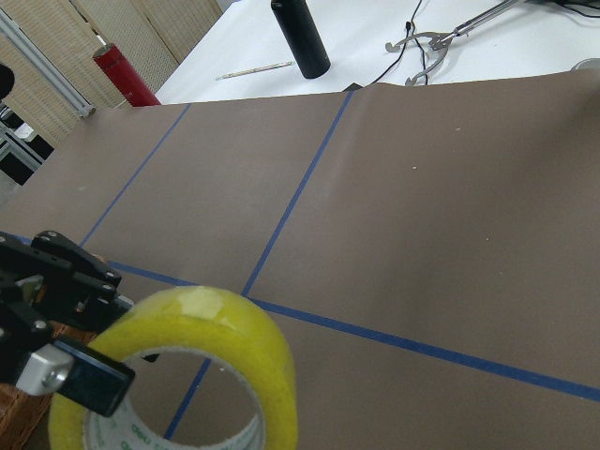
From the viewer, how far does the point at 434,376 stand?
40.0cm

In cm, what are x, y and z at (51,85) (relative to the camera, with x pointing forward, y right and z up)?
(109.3, -63.2, 34.9)

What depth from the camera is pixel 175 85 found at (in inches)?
51.82

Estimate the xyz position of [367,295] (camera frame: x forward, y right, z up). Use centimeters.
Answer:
(48.0, 7.5, -8.0)

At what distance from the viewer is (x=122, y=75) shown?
1078 millimetres

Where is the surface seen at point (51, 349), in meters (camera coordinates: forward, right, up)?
(0.191, -0.110, -0.056)

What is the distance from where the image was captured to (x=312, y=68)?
1.000 m

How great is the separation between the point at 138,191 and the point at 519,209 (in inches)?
25.65

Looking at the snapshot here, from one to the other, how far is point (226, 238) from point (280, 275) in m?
0.127

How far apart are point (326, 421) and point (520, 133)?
404 mm

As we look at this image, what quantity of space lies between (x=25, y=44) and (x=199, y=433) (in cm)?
101.2

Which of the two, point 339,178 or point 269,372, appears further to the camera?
point 339,178

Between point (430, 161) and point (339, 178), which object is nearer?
point (430, 161)

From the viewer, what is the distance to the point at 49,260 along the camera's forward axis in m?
0.237

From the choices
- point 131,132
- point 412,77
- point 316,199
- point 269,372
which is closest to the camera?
point 269,372

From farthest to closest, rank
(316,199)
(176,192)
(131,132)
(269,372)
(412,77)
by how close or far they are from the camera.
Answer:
(131,132), (412,77), (176,192), (316,199), (269,372)

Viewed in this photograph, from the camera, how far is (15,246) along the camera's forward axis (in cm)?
23.4

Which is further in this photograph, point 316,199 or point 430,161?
point 316,199

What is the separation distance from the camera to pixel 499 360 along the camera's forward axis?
15.18 inches

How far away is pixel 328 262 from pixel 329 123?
27.1cm

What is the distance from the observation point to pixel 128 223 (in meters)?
0.768

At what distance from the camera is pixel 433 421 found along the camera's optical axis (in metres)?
0.377

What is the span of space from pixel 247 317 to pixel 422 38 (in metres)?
0.872
